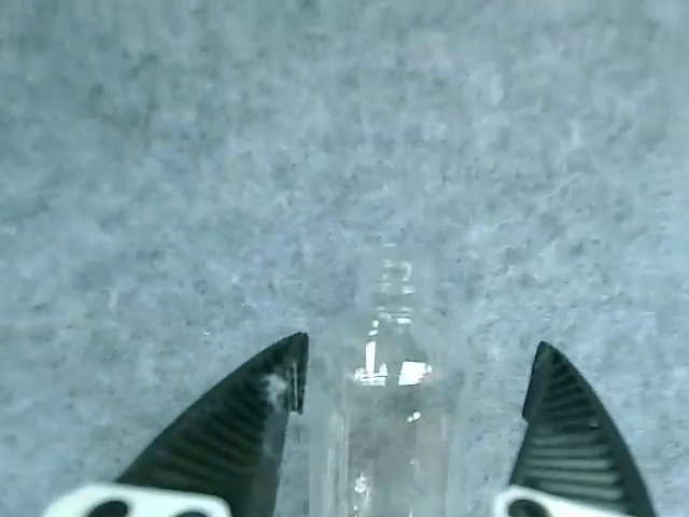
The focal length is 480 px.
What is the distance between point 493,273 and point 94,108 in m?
0.116

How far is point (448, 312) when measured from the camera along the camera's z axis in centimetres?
14.3

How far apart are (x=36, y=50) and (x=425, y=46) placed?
98 mm

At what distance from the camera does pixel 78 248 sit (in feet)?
0.445

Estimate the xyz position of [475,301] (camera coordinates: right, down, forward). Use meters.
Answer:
(0.035, 0.012, 0.142)

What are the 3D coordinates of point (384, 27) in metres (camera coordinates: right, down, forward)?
(0.007, -0.058, 0.121)

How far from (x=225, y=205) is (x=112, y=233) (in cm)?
3.2

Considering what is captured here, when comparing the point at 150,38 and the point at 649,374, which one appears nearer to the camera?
the point at 150,38

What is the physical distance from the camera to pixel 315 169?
131 millimetres

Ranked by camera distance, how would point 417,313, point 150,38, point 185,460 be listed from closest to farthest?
1. point 185,460
2. point 150,38
3. point 417,313

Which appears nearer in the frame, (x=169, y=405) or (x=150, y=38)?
(x=150, y=38)

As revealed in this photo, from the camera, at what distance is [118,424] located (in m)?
0.152

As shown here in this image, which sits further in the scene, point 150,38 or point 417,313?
point 417,313

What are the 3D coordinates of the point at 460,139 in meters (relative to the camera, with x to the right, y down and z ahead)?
(0.028, -0.032, 0.129)

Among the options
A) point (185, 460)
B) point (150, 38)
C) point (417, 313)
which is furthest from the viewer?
point (417, 313)

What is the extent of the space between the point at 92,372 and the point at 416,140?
0.117m

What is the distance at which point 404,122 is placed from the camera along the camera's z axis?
12.8 centimetres

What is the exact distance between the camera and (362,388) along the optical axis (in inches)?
5.89

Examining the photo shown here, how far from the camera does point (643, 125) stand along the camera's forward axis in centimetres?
12.9

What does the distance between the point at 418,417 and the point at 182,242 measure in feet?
0.291

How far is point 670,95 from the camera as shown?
0.416 ft

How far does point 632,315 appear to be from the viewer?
144mm

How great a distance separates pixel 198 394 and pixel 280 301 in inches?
1.59
